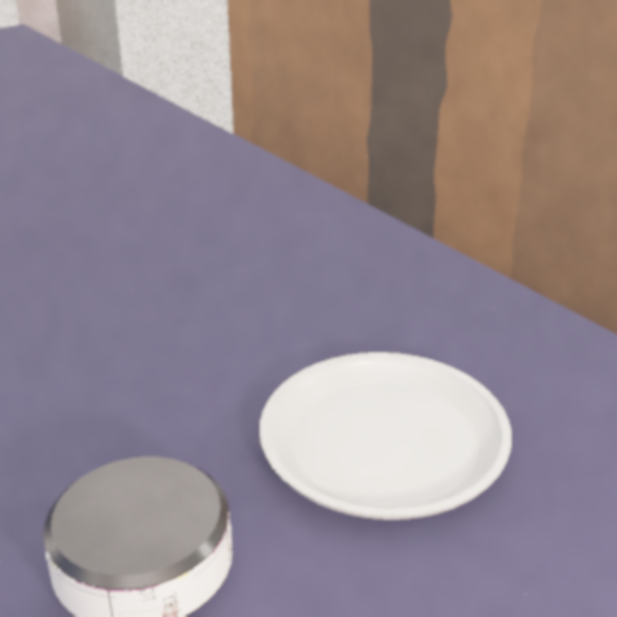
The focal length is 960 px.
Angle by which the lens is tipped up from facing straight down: 57 degrees
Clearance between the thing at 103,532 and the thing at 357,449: 0.038 m
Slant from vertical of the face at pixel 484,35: 0 degrees
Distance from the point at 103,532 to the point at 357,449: 0.155 m
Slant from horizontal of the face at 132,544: 0 degrees
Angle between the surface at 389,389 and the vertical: 88 degrees
